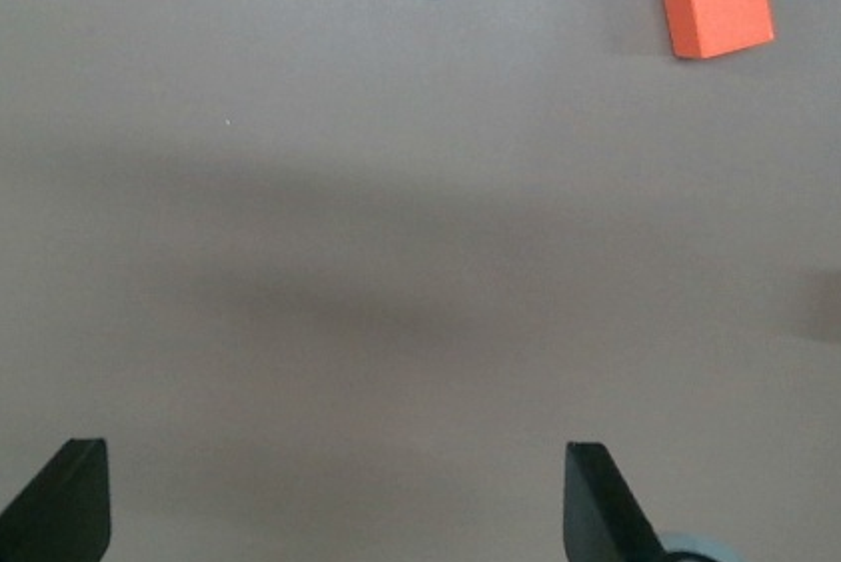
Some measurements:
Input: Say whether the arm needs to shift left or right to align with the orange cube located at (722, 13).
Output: Right
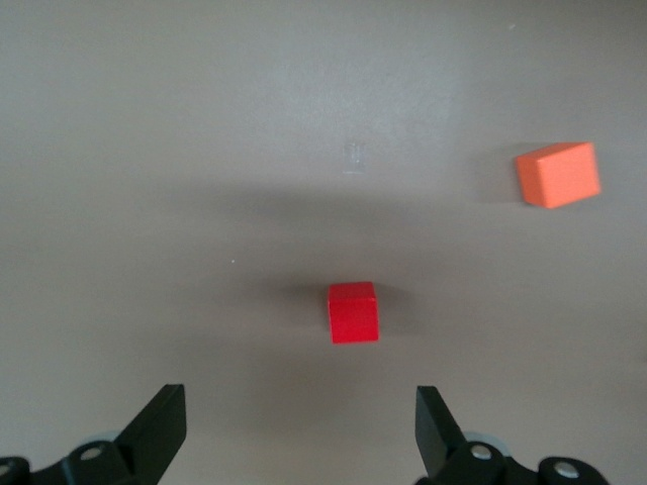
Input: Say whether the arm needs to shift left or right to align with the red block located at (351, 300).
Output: Right
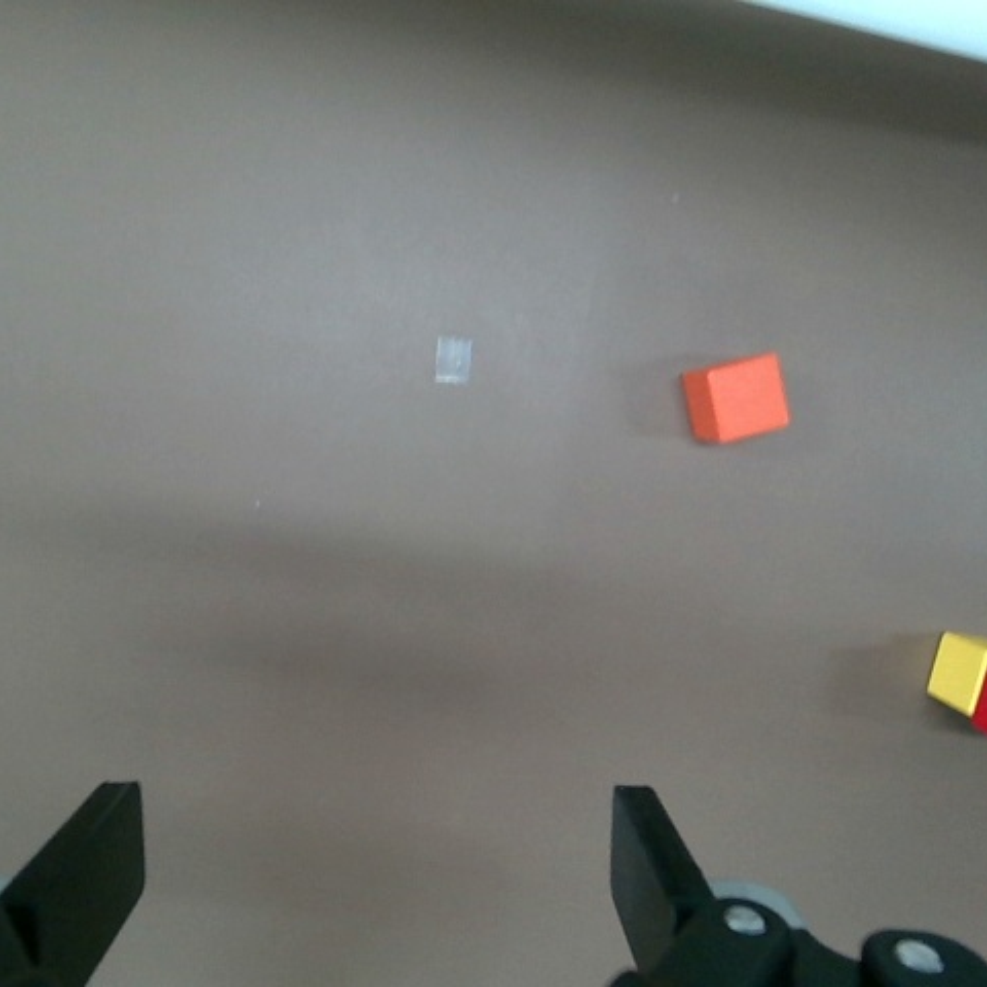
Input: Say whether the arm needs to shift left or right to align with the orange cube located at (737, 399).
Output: Right
